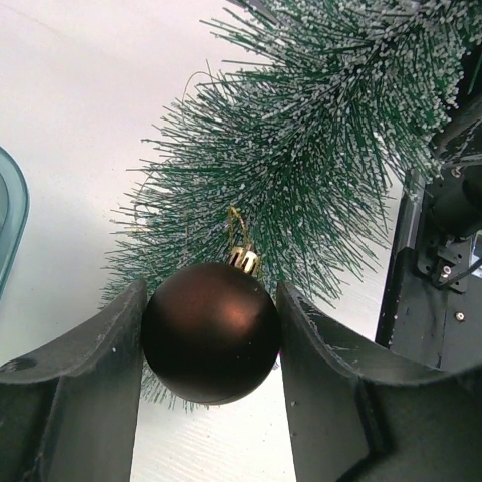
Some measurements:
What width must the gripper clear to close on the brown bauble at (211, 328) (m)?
The brown bauble at (211, 328) is roughly 0.045 m across.
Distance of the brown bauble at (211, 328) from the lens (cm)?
Measured from the camera, the brown bauble at (211, 328) is 11.9 cm away.
